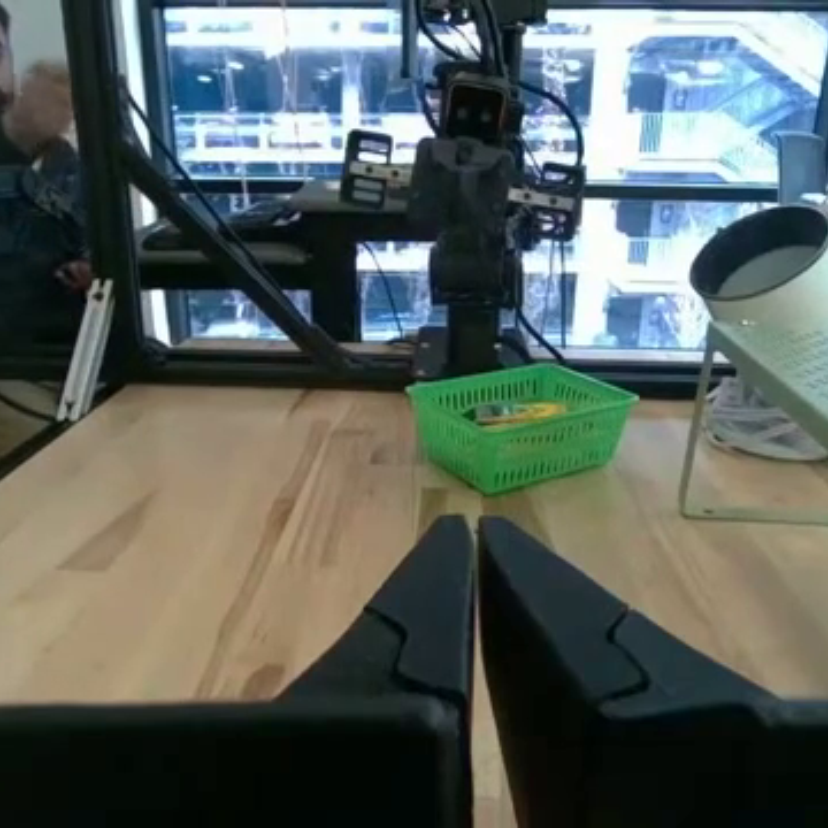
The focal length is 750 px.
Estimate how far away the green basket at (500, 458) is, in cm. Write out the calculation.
True span ~ 16.1 cm
Edge pixels: (423, 444), (628, 410)
Apparent span = sqrt((628 - 423)**2 + (444 - 410)**2) = 208 px
Depth = focal length * true span / apparent span = 750 * 16.1 / 208 = 58.1 cm
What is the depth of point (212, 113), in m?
3.41
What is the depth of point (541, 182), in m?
0.57
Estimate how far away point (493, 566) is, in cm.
8.7
